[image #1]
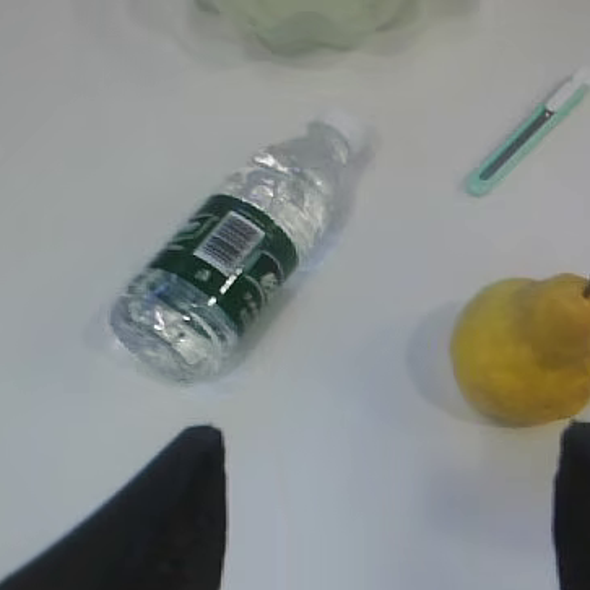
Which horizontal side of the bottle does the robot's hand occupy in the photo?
Right
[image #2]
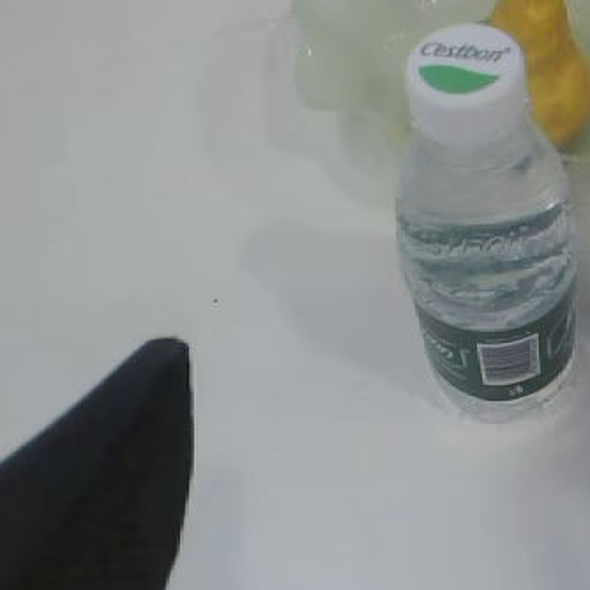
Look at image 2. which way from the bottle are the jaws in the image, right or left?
Left
